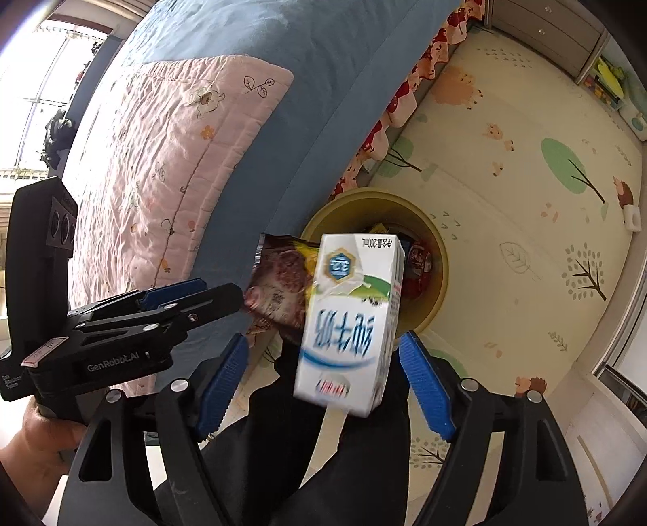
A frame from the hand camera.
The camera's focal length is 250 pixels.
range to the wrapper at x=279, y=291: 22.4 cm
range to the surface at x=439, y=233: 36.5 cm
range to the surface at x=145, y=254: 29.7 cm
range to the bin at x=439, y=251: 38.5 cm
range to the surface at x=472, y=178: 55.1 cm
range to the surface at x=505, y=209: 52.0 cm
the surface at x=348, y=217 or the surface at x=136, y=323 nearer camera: the surface at x=136, y=323
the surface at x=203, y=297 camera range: 12.8 cm
